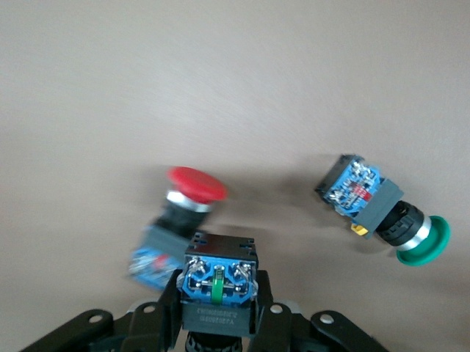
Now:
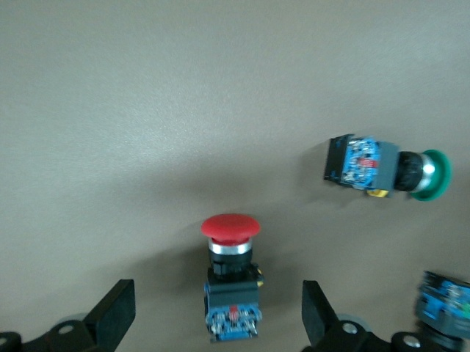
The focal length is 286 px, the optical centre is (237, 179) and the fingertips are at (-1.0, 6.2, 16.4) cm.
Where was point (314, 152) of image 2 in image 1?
[320, 160]
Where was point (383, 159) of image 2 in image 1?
[379, 196]
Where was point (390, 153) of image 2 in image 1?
[389, 195]
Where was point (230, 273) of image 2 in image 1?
[170, 223]
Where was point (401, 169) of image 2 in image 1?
[394, 217]
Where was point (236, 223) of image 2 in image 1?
[203, 182]
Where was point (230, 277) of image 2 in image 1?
[169, 226]
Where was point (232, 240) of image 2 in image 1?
[189, 193]
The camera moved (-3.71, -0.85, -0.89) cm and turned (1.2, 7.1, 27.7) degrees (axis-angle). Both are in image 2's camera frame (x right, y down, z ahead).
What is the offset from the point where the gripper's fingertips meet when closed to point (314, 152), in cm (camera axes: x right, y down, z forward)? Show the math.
Same point in image 1: (320, 160)
Lens distortion: small
Corrected for the turn = (320, 160) rotated by (-1.2, -7.1, -27.7) degrees = (268, 139)
Parallax in x = 268 − 314 = -46 px
Pixels from centre = 268 − 237 = 31 px
Depth = (focal length × move right − pixels from centre × move ahead) ÷ parallax = (286 × (-3.71) − 31 × (-0.89)) ÷ (-46) = (-1061.06 − (-27.59)) ÷ (-46) = -1033.47 ÷ (-46) = 22.5 cm
Right of the camera = (x − centre x) × depth ÷ focal length = (314 − 237) × 22.5 ÷ 286 = 6.1 cm
Down from the camera = (y − centre y) × depth ÷ focal length = (152 − 179) × 22.5 ÷ 286 = -2.1 cm
Offset = (right, down, depth) − fingertips = (6.1, -2.1, 22.5) − (-1.0, 6.2, 16.4) = (7.1, -8.3, 6.1) cm
Between the fingers? no
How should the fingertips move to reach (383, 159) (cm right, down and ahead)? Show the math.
Same point in image 1: (379, 196)
Lens distortion: small
Corrected for the turn = (379, 196) rotated by (-1.2, -7.1, -27.7) degrees = (332, 144)
Parallax in x = 332 − 383 = -51 px
Pixels from centre = 332 − 237 = 95 px
Depth = (focal length × move right − pixels from centre × move ahead) ÷ parallax = (286 × (-3.71) − 95 × (-0.89)) ÷ (-51) = (-1061.06 − (-84.55)) ÷ (-51) = -976.51 ÷ (-51) = 19.1 cm
Right of the camera ≈ 9.9 cm
Down from the camera ≈ -1.3 cm
Offset = (right, down, depth) − fingertips = (9.9, -1.3, 19.1) − (-1.0, 6.2, 16.4) = (10.9, -7.5, 2.7) cm
Between the fingers? no
